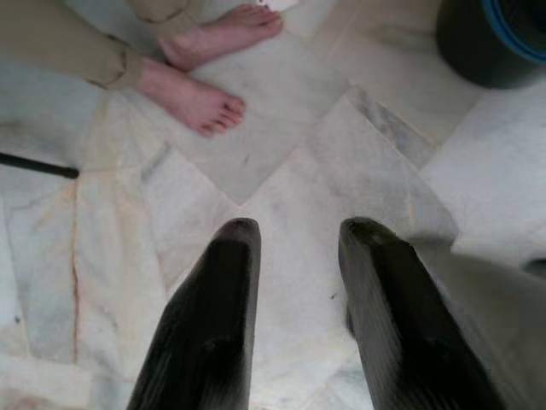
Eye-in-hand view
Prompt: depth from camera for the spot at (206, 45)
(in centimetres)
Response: Roughly 65.7 cm from the viewpoint.

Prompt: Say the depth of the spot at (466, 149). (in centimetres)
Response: I'd say 62.5 cm.

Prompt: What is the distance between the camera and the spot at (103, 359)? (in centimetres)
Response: About 70.4 cm from the camera.

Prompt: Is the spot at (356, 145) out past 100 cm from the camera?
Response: no

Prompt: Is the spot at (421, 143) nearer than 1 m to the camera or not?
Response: yes

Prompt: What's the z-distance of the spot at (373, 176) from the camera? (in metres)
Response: Close to 0.642 m.

